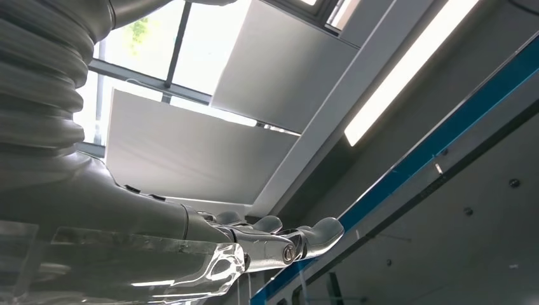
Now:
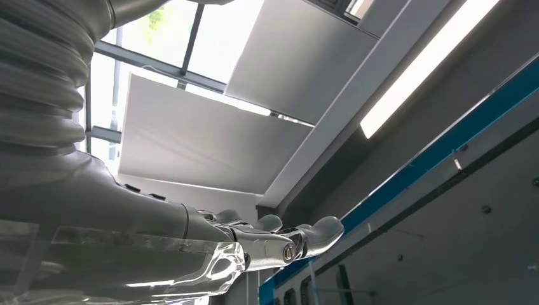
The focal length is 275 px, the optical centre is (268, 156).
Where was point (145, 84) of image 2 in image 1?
[129, 98]
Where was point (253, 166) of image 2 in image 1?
[240, 177]
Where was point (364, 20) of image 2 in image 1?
[345, 30]
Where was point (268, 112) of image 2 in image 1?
[254, 122]
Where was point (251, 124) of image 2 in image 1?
[237, 135]
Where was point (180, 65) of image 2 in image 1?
[165, 77]
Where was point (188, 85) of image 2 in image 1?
[173, 97]
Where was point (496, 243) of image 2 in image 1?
[479, 244]
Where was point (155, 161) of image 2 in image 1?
[140, 174]
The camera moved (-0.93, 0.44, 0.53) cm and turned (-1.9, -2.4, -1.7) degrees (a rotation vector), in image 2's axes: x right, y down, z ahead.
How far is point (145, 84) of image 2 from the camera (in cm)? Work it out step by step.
Match in image 1: (129, 98)
Lens distortion: small
Corrected for the turn = (129, 98) rotated by (1.9, 2.4, 1.7) degrees = (144, 86)
Shift in y = 86 − 84 = 2 px, too small to triangulate
Depth ≈ 178.5 cm
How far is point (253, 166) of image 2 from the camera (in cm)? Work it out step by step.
Match in image 1: (240, 177)
Lens distortion: small
Corrected for the turn = (240, 177) rotated by (1.9, 2.4, 1.7) degrees = (251, 167)
Shift in x = 251 − 253 = -2 px, too small to triangulate
Depth ≈ 234.7 cm
